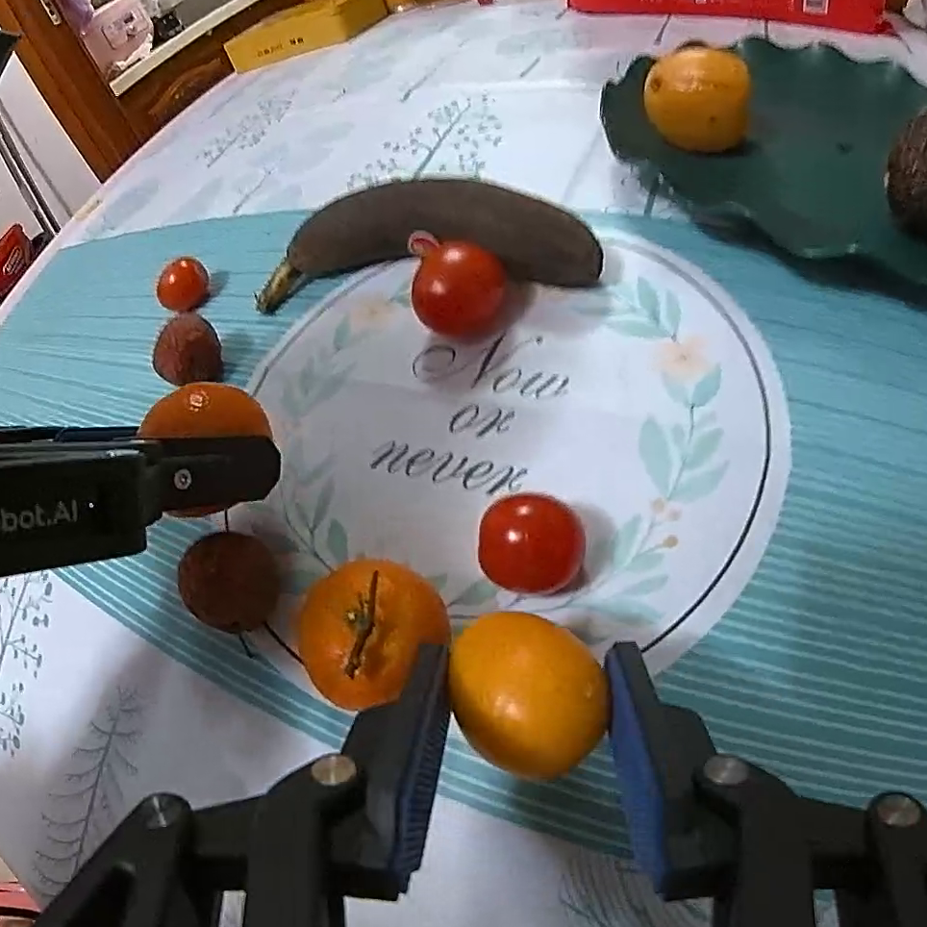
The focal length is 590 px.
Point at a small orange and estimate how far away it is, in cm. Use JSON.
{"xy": [526, 687], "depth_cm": 10.4}
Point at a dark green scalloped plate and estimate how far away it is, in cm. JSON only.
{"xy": [825, 114], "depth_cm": 24.2}
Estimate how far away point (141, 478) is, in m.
0.087
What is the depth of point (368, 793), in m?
0.075
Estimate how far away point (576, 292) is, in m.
0.210
